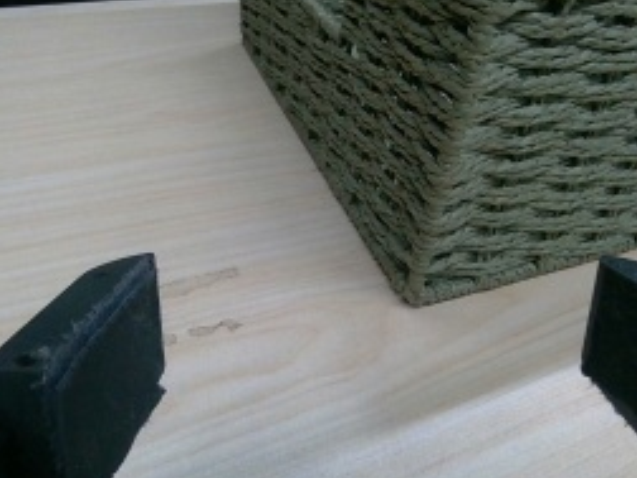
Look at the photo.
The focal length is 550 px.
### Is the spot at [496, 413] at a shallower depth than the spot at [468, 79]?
nope

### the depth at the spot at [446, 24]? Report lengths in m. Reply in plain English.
Close to 0.161 metres.

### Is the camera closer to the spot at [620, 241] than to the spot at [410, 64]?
nope

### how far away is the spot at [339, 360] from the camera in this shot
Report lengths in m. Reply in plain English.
About 0.202 metres.

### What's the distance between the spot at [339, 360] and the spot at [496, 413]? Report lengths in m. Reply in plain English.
~0.058 metres

